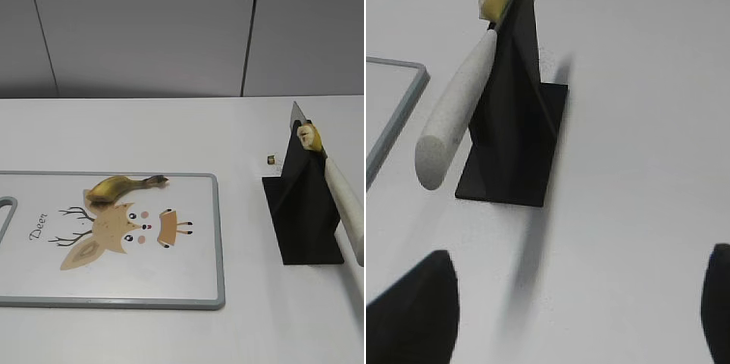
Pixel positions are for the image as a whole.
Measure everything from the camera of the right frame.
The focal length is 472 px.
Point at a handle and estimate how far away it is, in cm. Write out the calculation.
Position in the image: (455, 102)
Endpoints: (439, 100), (471, 114)
Size in pixels = √((471 - 439)² + (114 - 100)²) = 35 px
Actual size ≈ 2.1 cm
Depth = focal length · actual size / size in pixels = 472 · 2.1 / 35 = 28.3 cm
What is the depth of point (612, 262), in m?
0.407
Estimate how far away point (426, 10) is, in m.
0.606
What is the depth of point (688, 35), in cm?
59.7
